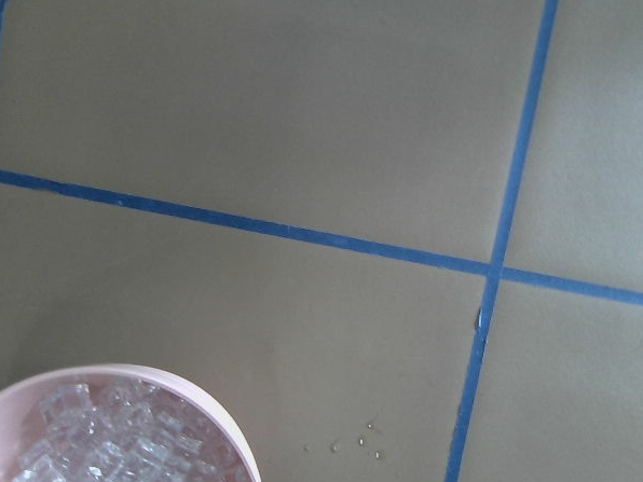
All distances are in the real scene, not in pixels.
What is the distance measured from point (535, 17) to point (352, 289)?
252 mm

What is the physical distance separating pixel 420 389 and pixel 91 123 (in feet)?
1.06

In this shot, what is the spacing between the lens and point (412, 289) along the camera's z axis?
384 millimetres

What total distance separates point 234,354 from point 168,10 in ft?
0.87

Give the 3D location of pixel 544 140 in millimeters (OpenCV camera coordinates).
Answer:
(172, -77, 383)

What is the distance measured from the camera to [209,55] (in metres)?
0.38

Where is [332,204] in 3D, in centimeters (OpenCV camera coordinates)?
(0.9, -2.8, 38.1)

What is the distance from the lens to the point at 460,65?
381 mm

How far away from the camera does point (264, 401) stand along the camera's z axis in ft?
1.26

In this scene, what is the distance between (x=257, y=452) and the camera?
1.260ft

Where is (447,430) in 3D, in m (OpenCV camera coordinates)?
(0.098, 0.148, 0.387)

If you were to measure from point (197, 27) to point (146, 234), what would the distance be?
0.530 ft

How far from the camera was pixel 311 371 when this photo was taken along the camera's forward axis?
0.38 metres

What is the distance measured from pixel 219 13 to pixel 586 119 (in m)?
0.29

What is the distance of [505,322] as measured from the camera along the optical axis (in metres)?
0.39

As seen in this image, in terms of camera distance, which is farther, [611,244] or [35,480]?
[611,244]

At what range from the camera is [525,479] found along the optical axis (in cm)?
38.9

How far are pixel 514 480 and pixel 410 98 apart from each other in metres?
0.31

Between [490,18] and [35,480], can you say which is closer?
[35,480]

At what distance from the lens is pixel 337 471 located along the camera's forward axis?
38.6cm
